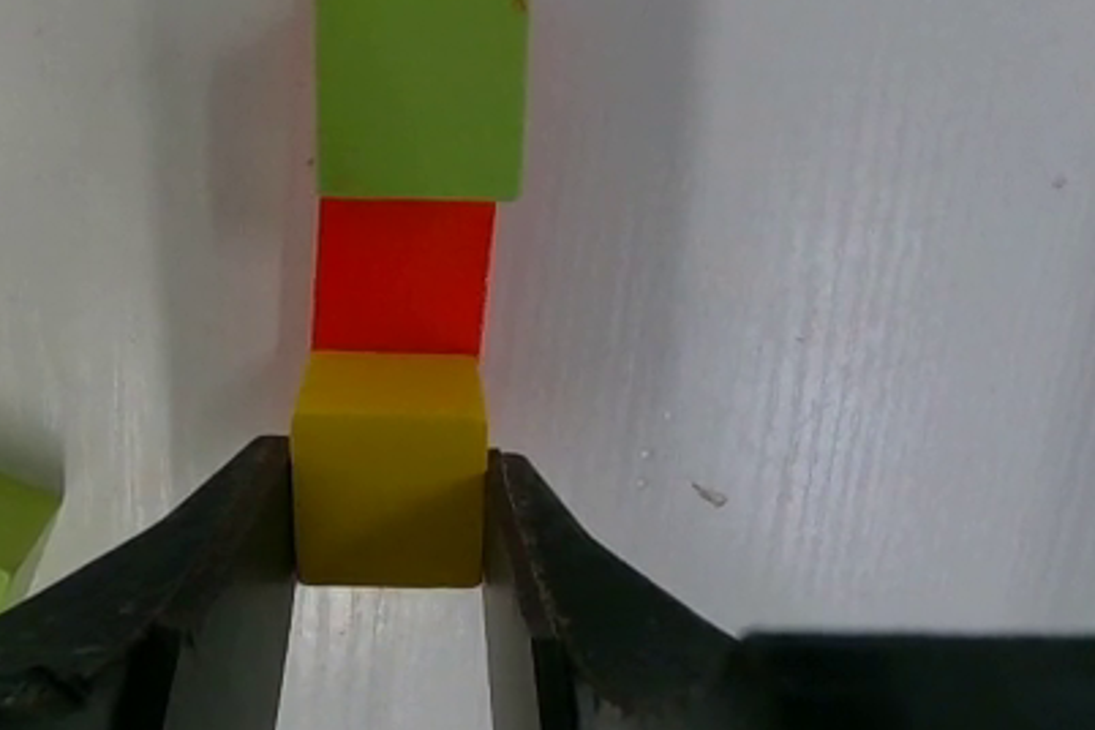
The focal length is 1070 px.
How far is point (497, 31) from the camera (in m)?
0.119
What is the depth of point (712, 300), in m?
0.169
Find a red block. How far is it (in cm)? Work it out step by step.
Location: (404, 268)
Edges: (317, 273), (485, 279)
Span in the image = √((485 - 317)² + (279 - 273)²) = 168 px
Actual span ≈ 2.4 cm
Depth = focal length × actual span / span in the image = 1070 × 2.4 / 168 = 15.3 cm
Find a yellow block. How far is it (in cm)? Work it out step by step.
Location: (385, 426)
Edges: (385, 585), (391, 356)
Span in the image = √((391 - 385)² + (585 - 356)²) = 229 px
Actual span ≈ 3.1 cm
Depth = focal length × actual span / span in the image = 1070 × 3.1 / 229 = 14.5 cm
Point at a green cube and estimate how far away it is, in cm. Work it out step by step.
Location: (420, 58)
Edges: (317, 91), (524, 91)
Span in the image = 524 - 317 = 207 px
Actual span ≈ 2.3 cm
Depth = focal length × actual span / span in the image = 1070 × 2.3 / 207 = 11.9 cm
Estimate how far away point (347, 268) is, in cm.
15.2
